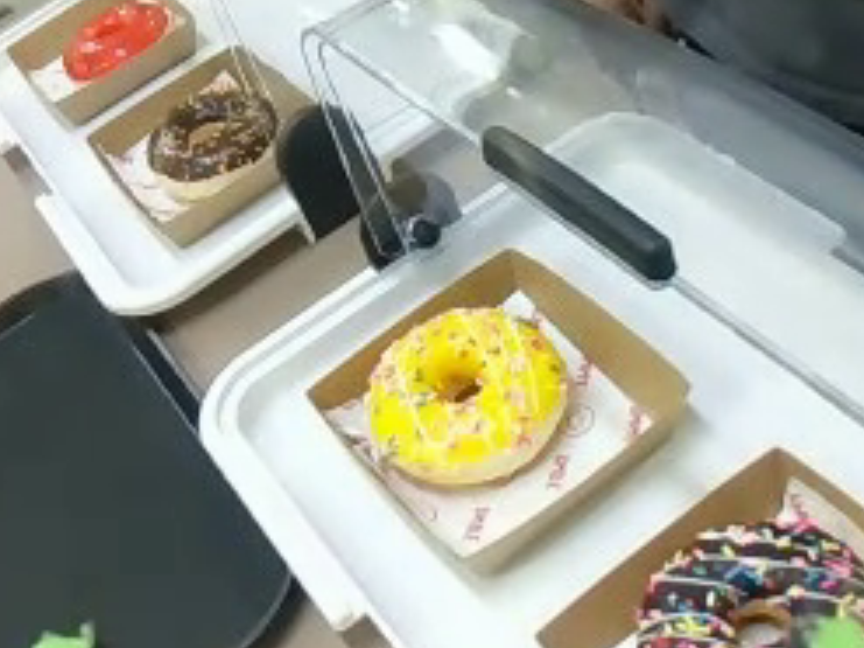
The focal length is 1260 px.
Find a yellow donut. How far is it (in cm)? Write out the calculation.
Pixel: (473, 394)
Edges: (369, 397), (564, 397)
Span in the image = 564 - 369 = 195 px
Real span ~ 9.1 cm
Distance from the camera = focal length * real span / span in the image = 1260 * 9.1 / 195 = 58.8 cm
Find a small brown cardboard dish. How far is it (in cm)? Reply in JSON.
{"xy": [603, 341], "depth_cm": 58.1}
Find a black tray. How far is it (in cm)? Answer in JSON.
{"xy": [29, 485], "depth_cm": 67.4}
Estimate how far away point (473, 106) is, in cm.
48.8
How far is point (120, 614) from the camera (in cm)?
58.8
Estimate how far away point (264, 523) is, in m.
0.570
